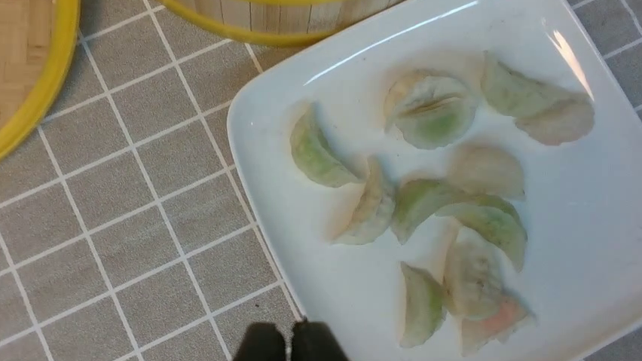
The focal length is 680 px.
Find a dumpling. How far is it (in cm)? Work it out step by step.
Location: (322, 166)
Endpoints: (297, 122), (336, 186)
Apparent span = √((336 - 297)² + (186 - 122)²) = 75 px
True span ≈ 4.5 cm
Distance from the camera = focal length × true span / apparent span = 680 × 4.5 / 75 = 40.8 cm
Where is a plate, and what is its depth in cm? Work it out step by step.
Location: (617, 240)
Endpoints: (290, 289), (627, 100)
Apparent span = √((627 - 290)² + (289 - 100)²) = 386 px
True span ≈ 23.7 cm
Distance from the camera = focal length × true span / apparent span = 680 × 23.7 / 386 = 41.8 cm
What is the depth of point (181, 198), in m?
0.421
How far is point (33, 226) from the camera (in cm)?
41.6
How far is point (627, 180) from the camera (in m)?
0.418
